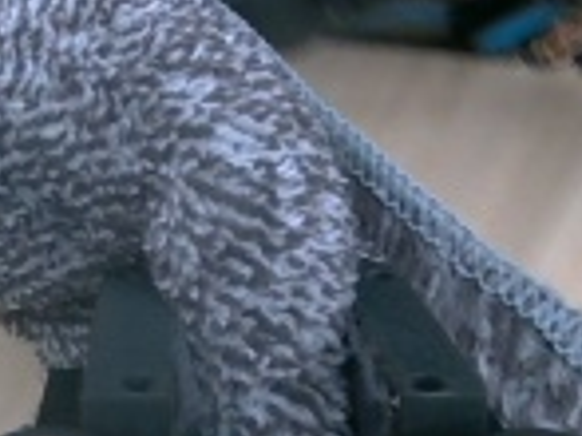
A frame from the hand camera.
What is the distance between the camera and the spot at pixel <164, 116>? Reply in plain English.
93 millimetres or so.
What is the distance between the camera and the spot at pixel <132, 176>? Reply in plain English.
95 millimetres or so.
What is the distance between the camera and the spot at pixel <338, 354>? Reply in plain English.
84 millimetres or so.
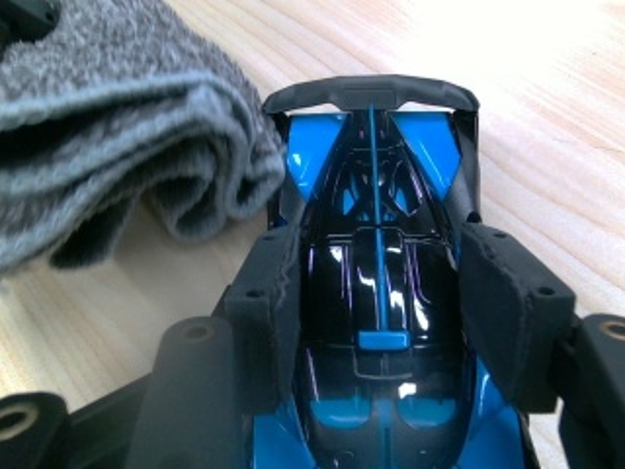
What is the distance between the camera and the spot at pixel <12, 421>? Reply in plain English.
56 millimetres or so.
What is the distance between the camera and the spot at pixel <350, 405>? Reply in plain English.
84 millimetres or so.
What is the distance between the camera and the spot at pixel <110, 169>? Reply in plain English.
96 millimetres or so.
